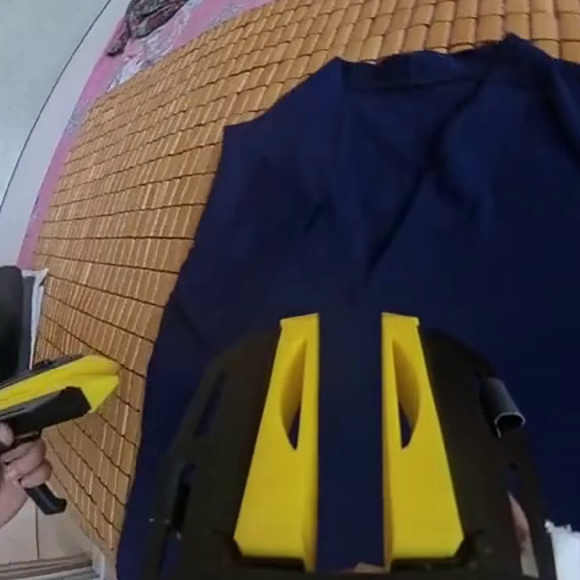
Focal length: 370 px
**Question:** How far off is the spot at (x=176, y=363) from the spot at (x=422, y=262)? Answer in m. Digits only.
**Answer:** 0.251

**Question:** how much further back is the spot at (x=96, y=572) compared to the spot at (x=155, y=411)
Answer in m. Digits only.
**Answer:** 0.923

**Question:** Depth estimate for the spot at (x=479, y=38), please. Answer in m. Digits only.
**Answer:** 0.255

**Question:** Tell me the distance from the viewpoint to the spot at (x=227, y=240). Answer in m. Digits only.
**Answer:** 0.367

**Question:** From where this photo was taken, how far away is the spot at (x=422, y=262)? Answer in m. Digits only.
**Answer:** 0.245

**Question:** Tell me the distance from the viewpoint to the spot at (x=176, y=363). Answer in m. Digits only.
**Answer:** 0.360

